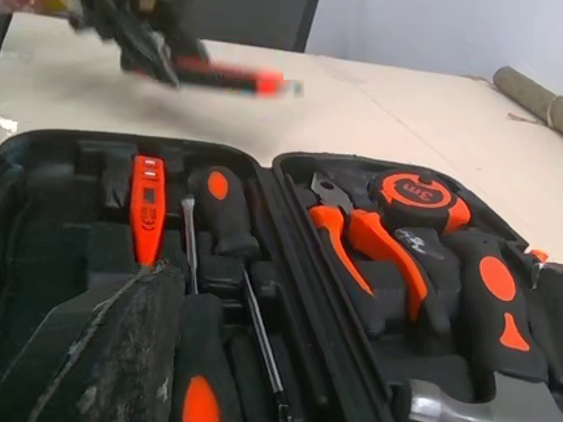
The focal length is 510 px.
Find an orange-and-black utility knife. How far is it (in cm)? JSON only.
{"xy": [149, 170], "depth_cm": 29.7}
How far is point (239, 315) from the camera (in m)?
0.223
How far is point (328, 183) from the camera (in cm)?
34.8
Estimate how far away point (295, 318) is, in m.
0.218
